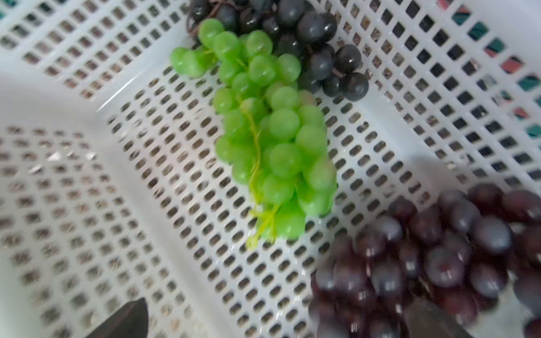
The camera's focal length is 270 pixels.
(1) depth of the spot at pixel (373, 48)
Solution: 18 centimeters
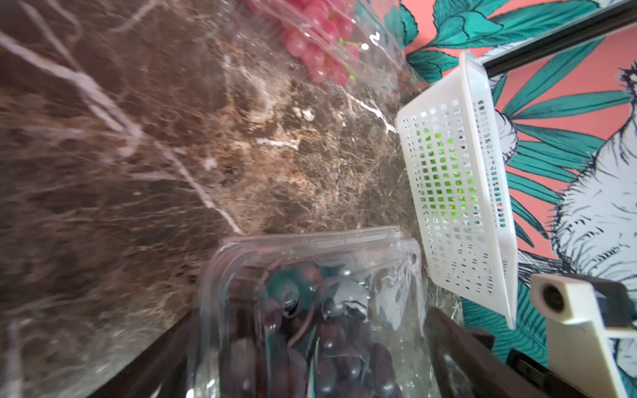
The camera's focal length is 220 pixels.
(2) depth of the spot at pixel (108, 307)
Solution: 10 centimeters
